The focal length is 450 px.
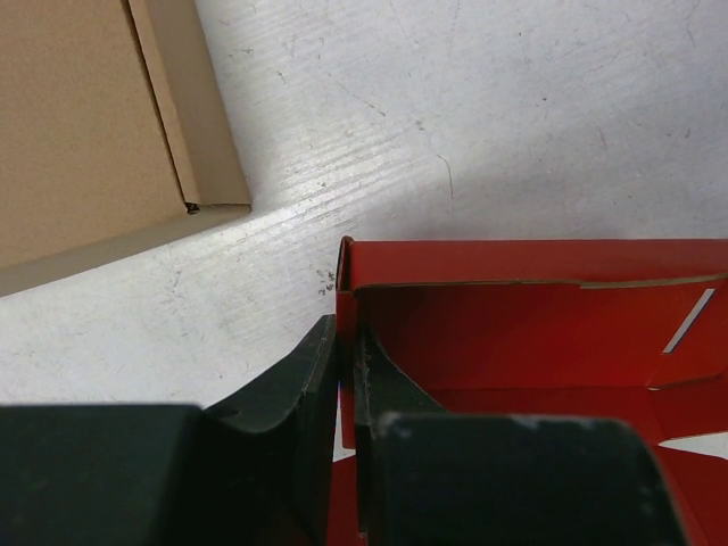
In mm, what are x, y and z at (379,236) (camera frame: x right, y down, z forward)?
(8, -19, 203)

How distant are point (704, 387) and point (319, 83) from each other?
0.690ft

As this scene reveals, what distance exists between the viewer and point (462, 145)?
19.5cm

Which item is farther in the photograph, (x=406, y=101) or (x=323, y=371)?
(x=406, y=101)

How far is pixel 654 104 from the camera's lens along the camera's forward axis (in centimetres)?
18.9

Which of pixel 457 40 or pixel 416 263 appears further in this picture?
pixel 457 40

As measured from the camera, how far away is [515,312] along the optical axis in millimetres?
170

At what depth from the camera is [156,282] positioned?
21.0cm

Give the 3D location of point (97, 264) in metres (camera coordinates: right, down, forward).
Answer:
(-0.119, -0.006, 0.199)

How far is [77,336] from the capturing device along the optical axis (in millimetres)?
216

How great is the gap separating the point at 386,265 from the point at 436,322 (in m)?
0.048

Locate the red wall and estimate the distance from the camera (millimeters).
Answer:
(534, 329), 175 millimeters

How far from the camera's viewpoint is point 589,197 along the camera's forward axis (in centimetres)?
19.6

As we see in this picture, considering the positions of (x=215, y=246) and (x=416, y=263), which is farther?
(x=215, y=246)

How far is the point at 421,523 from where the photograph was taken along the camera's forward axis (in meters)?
0.029

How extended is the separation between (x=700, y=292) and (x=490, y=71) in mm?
121

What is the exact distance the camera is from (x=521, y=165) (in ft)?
0.641

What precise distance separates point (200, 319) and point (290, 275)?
0.159ft
